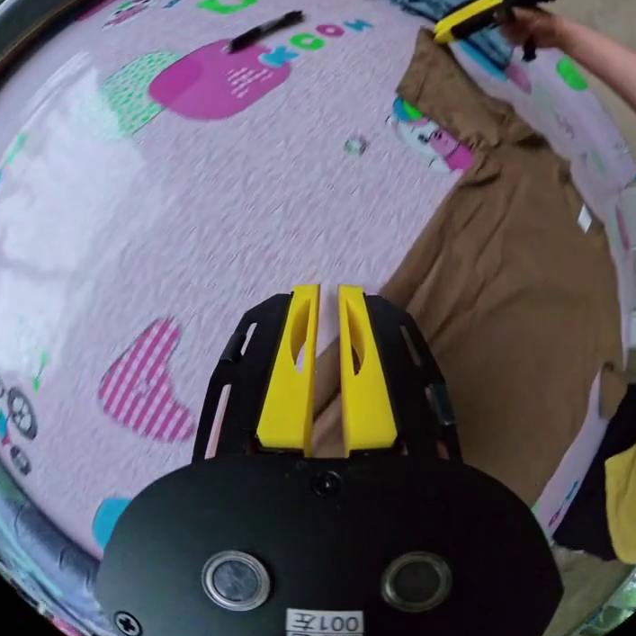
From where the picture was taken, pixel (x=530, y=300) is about 22cm away.
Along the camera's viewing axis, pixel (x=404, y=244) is 20cm out.
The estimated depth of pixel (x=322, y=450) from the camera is 19cm.
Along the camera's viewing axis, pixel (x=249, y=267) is 18cm out.
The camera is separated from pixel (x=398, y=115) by 20cm.
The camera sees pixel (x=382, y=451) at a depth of 6cm.
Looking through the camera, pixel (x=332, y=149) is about 19cm away.
